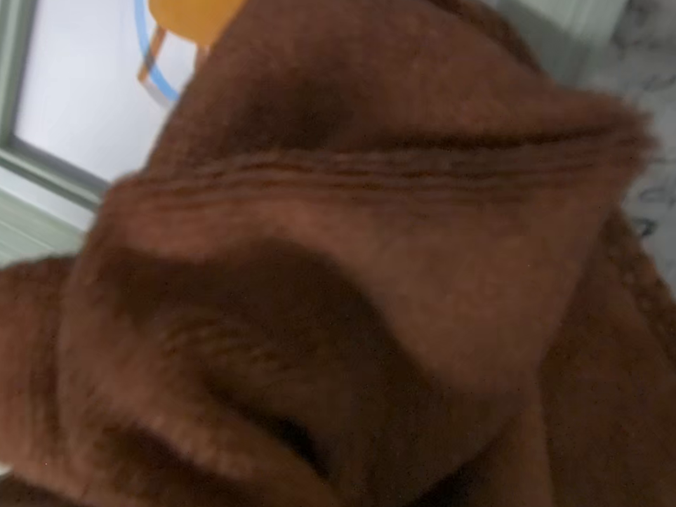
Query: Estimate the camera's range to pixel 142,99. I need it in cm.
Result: 10.9 cm
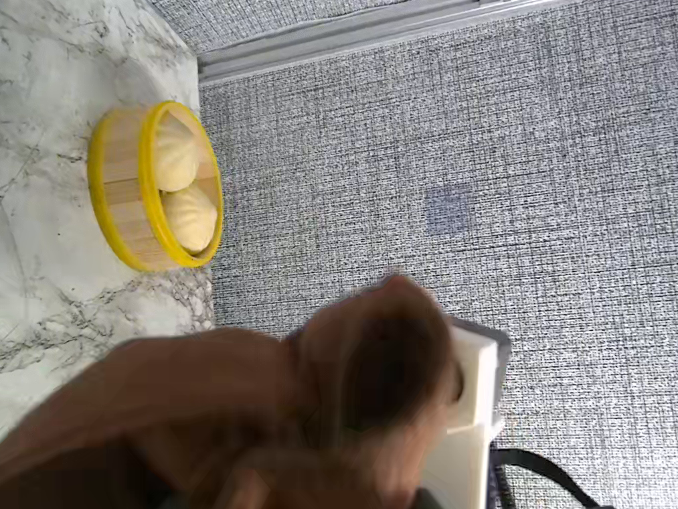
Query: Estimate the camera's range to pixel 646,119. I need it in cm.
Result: 61.2 cm
